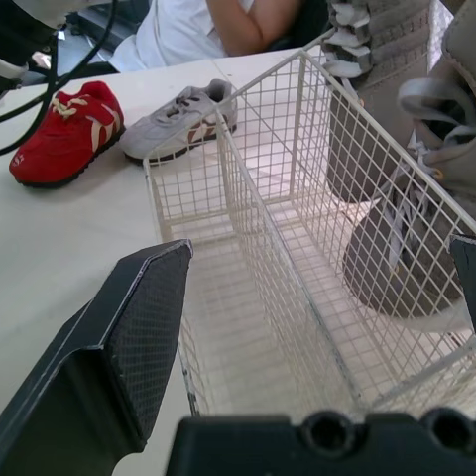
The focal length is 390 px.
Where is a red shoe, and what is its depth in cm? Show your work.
Position in the image: (81, 124)
Edges: (17, 179), (112, 94)
Span in pixels = √((112 - 17)² + (179 - 94)²) = 127 px
Physical span ≈ 15.3 cm
Depth = focal length × physical span / span in pixels = 390 × 15.3 / 127 = 47.0 cm
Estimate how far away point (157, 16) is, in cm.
99.6
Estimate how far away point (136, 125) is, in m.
0.48
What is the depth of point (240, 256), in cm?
39.2
